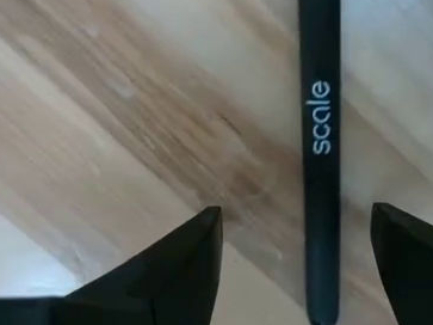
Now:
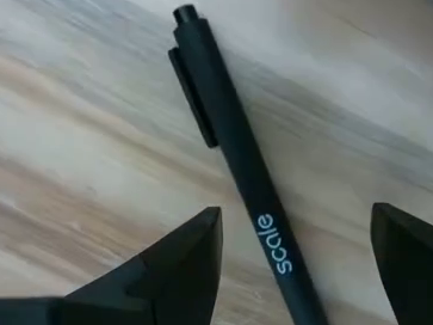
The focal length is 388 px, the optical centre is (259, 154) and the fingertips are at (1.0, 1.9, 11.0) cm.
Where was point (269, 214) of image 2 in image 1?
[327, 83]
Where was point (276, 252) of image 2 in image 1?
[318, 128]
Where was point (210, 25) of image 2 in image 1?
out of view
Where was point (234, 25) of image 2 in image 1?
out of view
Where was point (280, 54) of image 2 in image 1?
out of view
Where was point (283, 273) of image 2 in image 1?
[317, 153]
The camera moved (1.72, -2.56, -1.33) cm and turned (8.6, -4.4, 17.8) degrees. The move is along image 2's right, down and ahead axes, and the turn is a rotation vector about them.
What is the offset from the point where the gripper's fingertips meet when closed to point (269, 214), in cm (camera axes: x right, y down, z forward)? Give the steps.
Match in image 1: (327, 83)
Lens distortion: small
With the camera's turn undone = (327, 83) rotated by (-8.6, 4.4, -17.8) degrees = (340, 119)
Parallax in y = 119 - 214 = -95 px
Pixels from centre = 119 - 154 = -35 px
Depth = (focal length * move down - pixels from centre * move ahead) / parallax = (388 * (-2.56) - (-35) * (-1.33)) / (-95) = (-993.28 - 46.55) / (-95) = -1039.83 / (-95) = 10.9 cm
Right of the camera = (x - centre x) * depth / focal length = (269 - 259) * 10.9 / 388 = 0.3 cm
Down from the camera = (y - centre y) * depth / focal length = (214 - 154) * 10.9 / 388 = 1.7 cm
From the fingertips = (right, down, depth) - fingertips = (0.3, 1.7, 10.9) - (1.0, 1.9, 11.0) = (-0.7, -0.2, -0.1) cm
Between the fingers? yes
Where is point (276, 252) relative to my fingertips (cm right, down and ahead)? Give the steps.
Match in image 1: (318, 128)
Lens distortion: small
With the camera's turn undone = (318, 128) rotated by (-8.6, 4.4, -17.8) degrees = (346, 164)
Parallax in y = 164 - 252 = -88 px
Pixels from centre = 164 - 154 = 10 px
Depth = (focal length * move down - pixels from centre * move ahead) / parallax = (388 * (-2.56) - 10 * (-1.33)) / (-88) = (-993.28 - (-13.3)) / (-88) = -979.98 / (-88) = 11.1 cm
Right of the camera = (x - centre x) * depth / focal length = (276 - 259) * 11.1 / 388 = 0.5 cm
Down from the camera = (y - centre y) * depth / focal length = (252 - 154) * 11.1 / 388 = 2.8 cm
From the fingertips = (right, down, depth) - fingertips = (0.5, 2.8, 11.1) - (1.0, 1.9, 11.0) = (-0.5, 0.9, 0.1) cm
Between the fingers? yes
